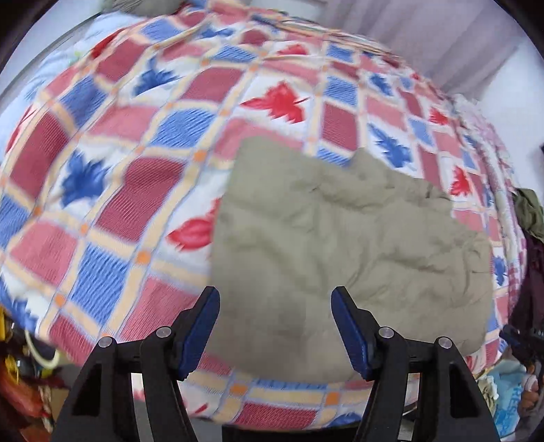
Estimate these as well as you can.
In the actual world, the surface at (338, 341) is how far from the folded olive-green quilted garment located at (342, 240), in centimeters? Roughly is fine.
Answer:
Around 13 centimeters
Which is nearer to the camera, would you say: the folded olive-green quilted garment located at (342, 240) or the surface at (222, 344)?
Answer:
The surface at (222, 344)
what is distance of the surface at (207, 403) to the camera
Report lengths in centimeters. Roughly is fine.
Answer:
Around 17 centimeters
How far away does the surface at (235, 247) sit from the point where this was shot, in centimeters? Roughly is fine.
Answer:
Around 25 centimeters
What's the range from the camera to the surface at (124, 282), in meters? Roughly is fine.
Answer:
Around 0.22 meters
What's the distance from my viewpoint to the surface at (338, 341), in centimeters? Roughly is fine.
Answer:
Around 21 centimeters
